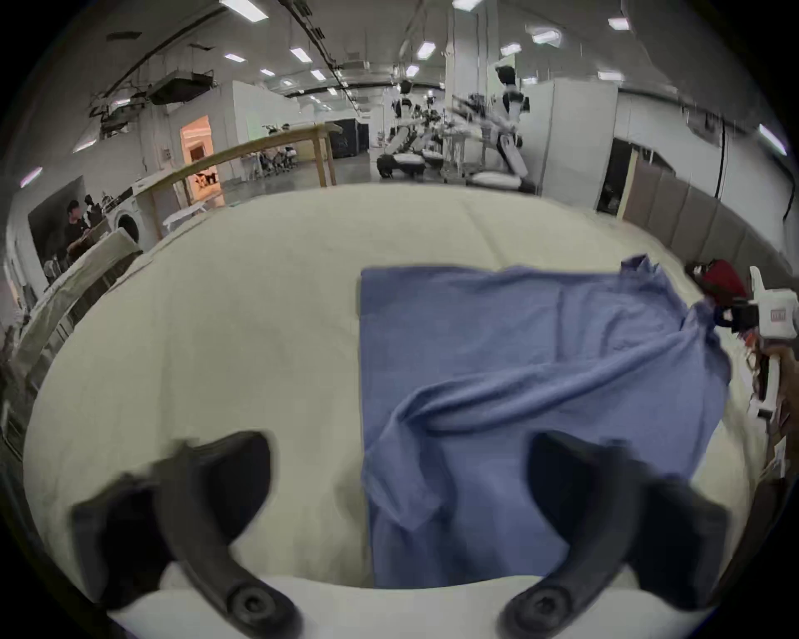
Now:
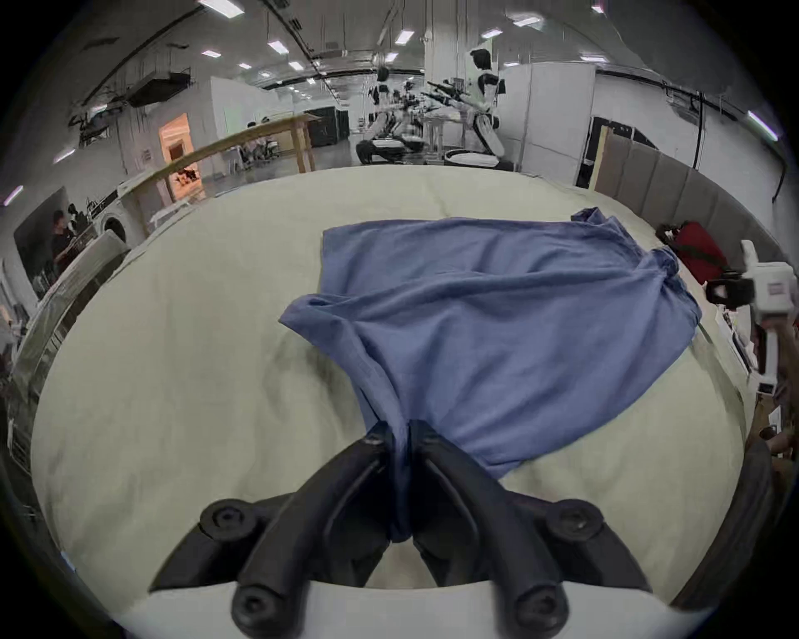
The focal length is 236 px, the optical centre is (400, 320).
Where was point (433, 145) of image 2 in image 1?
[453, 162]
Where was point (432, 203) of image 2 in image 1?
[483, 245]
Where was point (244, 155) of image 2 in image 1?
[264, 162]
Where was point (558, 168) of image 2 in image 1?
[580, 191]
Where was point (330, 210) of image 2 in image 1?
[365, 244]
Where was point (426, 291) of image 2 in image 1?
[511, 393]
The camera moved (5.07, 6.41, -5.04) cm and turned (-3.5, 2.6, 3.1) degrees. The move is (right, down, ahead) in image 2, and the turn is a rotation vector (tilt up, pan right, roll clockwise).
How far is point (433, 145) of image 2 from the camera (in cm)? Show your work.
Match in image 1: (453, 162)
Lens distortion: too large to triangulate
Depth ≈ 369.9 cm
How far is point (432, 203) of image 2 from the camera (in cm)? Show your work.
Match in image 1: (483, 245)
Lens distortion: too large to triangulate
Depth ≈ 40.2 cm
